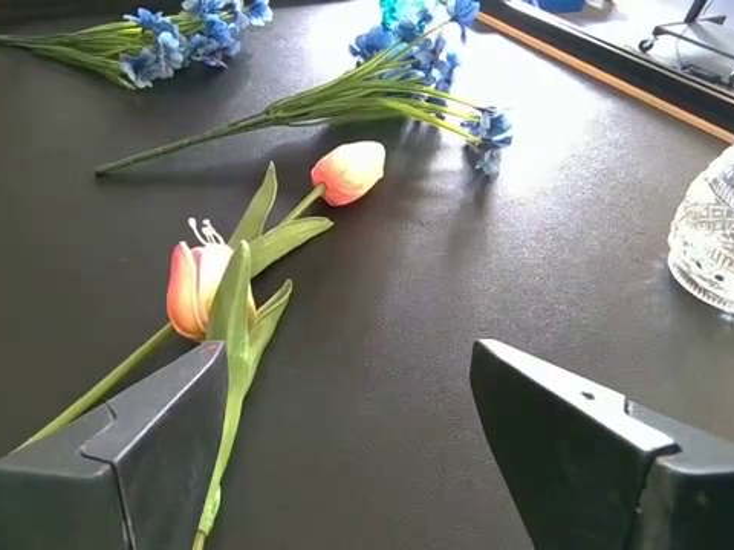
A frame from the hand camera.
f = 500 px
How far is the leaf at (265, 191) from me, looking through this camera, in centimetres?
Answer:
28.3 cm
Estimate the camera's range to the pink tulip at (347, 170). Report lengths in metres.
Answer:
0.298 m
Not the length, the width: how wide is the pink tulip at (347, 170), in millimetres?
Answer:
31 mm
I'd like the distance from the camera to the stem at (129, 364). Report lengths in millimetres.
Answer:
219 mm
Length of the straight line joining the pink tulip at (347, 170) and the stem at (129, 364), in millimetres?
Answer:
164 mm
